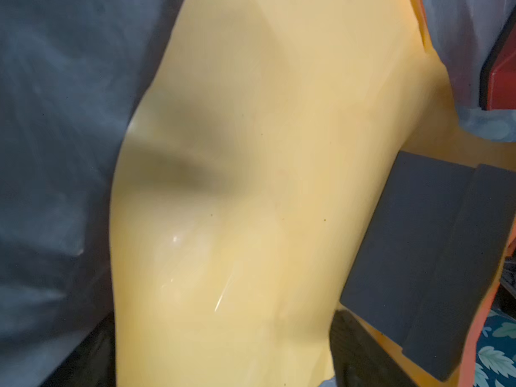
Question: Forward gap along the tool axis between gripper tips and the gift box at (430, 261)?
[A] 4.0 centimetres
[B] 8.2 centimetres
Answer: B

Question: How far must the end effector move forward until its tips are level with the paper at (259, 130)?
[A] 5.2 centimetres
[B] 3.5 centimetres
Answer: A

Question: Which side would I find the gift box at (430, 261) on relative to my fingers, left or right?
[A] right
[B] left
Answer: A

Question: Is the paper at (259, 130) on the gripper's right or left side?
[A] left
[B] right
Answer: B

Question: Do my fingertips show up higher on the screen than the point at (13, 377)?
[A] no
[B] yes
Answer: B

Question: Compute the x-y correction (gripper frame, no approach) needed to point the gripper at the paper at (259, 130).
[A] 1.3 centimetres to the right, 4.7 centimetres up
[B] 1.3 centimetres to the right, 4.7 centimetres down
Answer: A

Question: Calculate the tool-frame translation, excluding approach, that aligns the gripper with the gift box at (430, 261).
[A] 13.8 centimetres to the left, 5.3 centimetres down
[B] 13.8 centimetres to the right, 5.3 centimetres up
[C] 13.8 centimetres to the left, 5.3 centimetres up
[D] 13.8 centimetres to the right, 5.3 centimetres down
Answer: D

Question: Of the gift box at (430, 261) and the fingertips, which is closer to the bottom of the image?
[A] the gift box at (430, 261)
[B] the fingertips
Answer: B

